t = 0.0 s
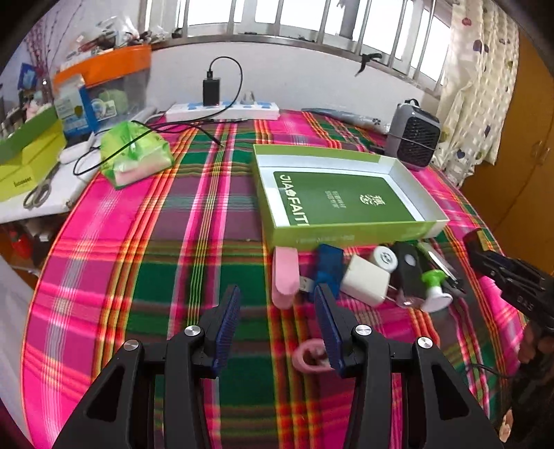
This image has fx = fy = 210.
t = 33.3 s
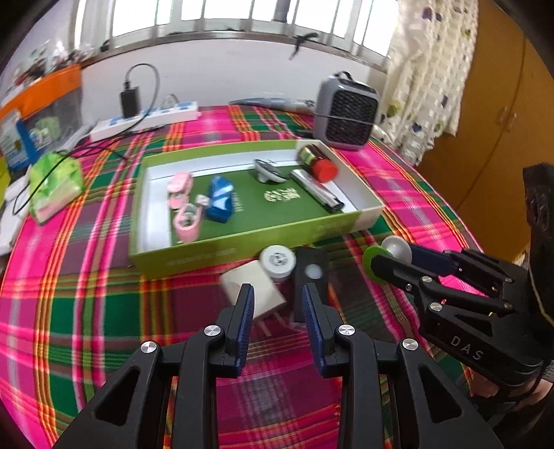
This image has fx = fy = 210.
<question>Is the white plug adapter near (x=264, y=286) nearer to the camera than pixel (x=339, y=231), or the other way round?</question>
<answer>the white plug adapter near (x=264, y=286)</answer>
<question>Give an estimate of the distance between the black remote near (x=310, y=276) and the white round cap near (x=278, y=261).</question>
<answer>27 millimeters</answer>
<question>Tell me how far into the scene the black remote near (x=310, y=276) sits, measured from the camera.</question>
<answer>153 millimeters</answer>
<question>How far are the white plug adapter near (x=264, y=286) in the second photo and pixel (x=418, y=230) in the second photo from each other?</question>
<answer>227 millimeters</answer>
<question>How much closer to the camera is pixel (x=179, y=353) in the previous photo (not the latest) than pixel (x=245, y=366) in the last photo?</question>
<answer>62 millimeters</answer>
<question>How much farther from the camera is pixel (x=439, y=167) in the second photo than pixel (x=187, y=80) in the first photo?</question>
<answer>301 millimeters</answer>
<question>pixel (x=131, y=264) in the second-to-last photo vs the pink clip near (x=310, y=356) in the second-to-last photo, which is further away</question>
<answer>pixel (x=131, y=264) in the second-to-last photo</answer>
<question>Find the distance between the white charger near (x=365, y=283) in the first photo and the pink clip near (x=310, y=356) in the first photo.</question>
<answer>71 millimeters</answer>
